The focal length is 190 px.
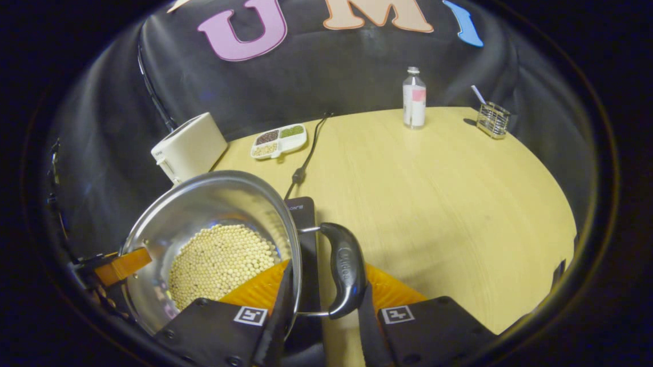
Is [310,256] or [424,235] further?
[424,235]

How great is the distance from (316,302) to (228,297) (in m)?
0.107

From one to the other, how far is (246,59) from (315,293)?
26.66 inches

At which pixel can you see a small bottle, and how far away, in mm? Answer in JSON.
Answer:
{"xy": [414, 98], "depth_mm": 384}

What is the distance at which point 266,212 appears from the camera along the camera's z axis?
0.190 metres

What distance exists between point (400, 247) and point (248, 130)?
2.151 ft

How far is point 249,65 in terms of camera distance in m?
0.436

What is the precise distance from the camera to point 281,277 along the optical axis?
0.108 metres

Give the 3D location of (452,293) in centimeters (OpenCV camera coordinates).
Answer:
(16.6, 15.8, 15.4)

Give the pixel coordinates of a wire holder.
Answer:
[491,120]

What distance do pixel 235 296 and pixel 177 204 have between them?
8.25 inches

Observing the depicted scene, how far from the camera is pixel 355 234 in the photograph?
0.260 meters

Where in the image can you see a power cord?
(306,160)

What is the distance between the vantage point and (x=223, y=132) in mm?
619

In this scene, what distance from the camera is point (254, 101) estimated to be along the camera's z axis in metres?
0.542

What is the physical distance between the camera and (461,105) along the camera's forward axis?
0.539 metres

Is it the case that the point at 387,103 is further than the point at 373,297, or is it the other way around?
the point at 387,103

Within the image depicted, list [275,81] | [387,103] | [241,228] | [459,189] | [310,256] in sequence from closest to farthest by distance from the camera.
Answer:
[310,256] < [241,228] < [459,189] < [275,81] < [387,103]

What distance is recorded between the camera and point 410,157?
1.210 ft

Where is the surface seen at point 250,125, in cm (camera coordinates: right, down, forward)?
(-28.1, -24.8, 61.3)

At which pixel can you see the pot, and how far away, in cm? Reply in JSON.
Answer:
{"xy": [206, 205], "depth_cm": 21.8}

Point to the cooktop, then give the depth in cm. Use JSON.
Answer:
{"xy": [303, 217], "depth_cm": 23.4}
